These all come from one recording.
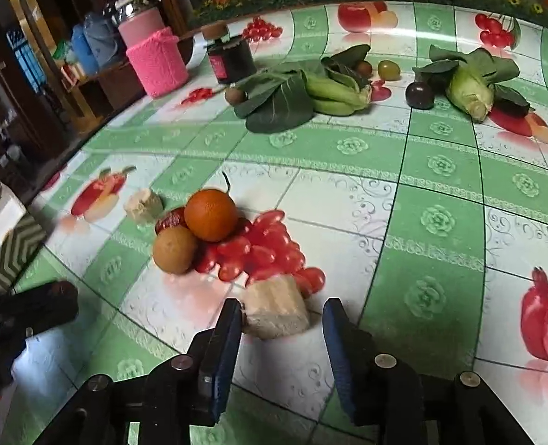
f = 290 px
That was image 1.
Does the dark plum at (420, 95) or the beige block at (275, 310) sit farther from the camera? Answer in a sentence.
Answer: Comparing the beige block at (275, 310) and the dark plum at (420, 95), the more distant object is the dark plum.
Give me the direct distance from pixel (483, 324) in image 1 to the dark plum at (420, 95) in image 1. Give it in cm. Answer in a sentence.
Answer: The actual distance between pixel (483, 324) in image 1 and the dark plum at (420, 95) in image 1 is close to 19.8 cm.
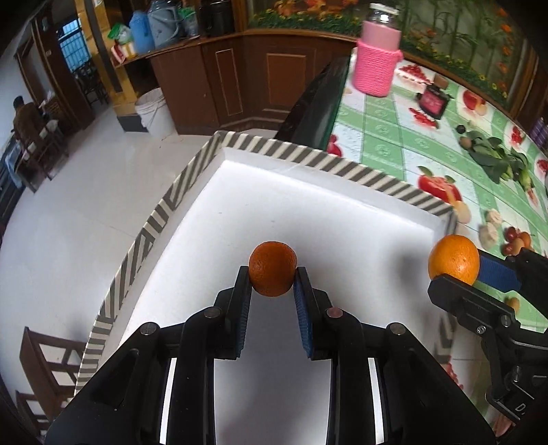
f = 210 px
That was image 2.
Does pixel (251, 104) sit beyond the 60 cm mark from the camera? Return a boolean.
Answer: True
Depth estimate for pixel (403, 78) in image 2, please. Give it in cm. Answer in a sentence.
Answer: The camera is separated from pixel (403, 78) in image 2 by 34.0 cm.
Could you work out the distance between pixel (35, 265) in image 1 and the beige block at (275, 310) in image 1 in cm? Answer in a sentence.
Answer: The beige block at (275, 310) in image 1 lies at a distance from pixel (35, 265) in image 1 of about 26.5 cm.
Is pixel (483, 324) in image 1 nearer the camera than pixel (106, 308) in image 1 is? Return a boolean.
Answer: True
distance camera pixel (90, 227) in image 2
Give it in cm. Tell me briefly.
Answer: The depth of pixel (90, 227) in image 2 is 107.0 cm.
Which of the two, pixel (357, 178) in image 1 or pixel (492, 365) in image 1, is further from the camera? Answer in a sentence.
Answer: Seen from the camera, of pixel (357, 178) in image 1 and pixel (492, 365) in image 1 the further one is pixel (357, 178) in image 1.
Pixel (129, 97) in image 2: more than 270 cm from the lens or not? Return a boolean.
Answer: False
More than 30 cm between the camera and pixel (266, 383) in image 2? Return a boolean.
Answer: False
